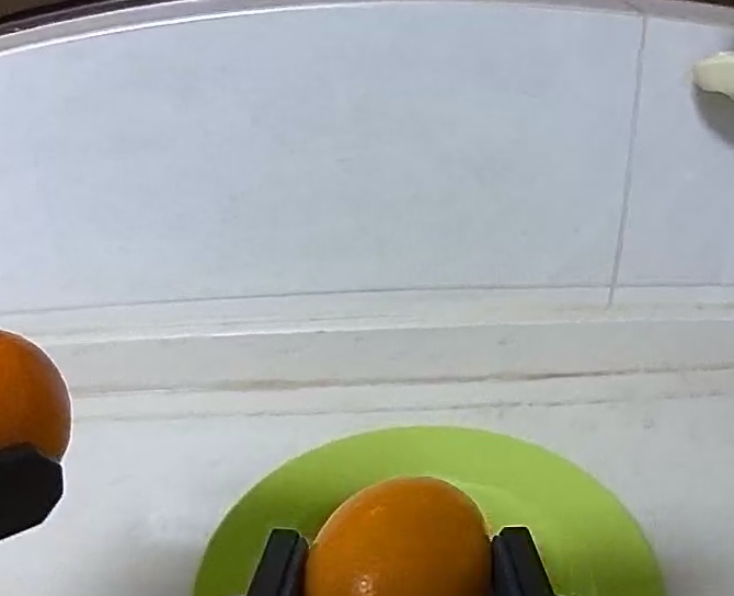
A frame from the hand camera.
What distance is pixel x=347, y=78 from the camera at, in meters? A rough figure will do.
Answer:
Depth: 0.37m.
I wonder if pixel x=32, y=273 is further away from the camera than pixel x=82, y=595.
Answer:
Yes
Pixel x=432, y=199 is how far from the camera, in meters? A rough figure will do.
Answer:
The depth is 0.41m.
